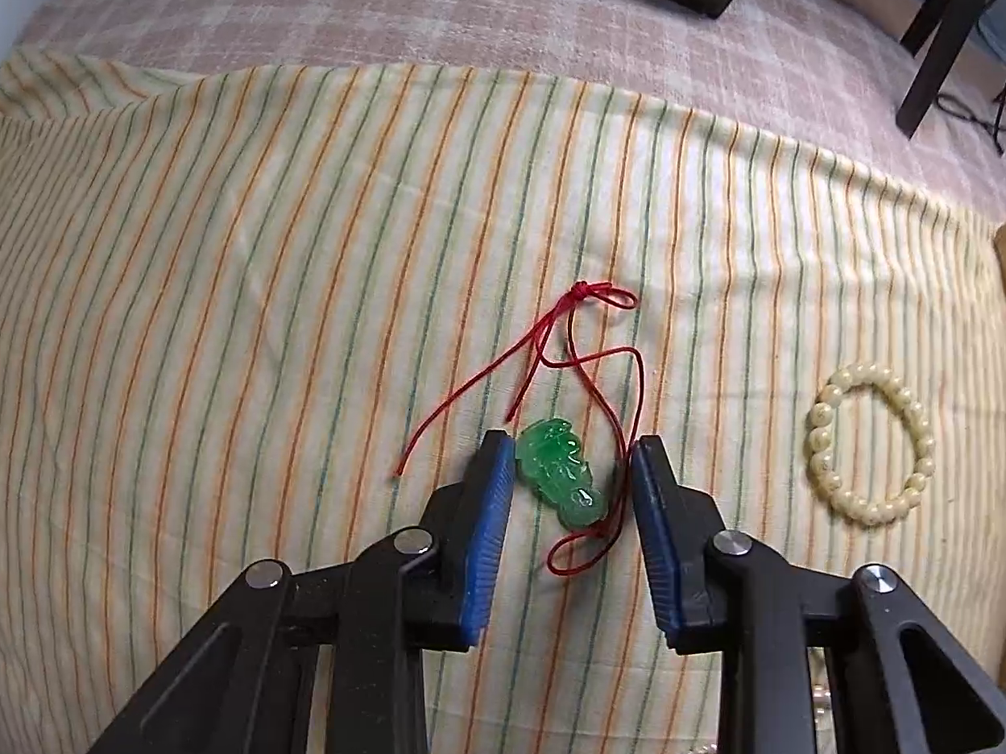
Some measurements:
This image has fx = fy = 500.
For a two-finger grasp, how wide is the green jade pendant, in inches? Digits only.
0.6

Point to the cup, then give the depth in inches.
not in frame

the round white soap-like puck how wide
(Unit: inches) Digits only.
not visible

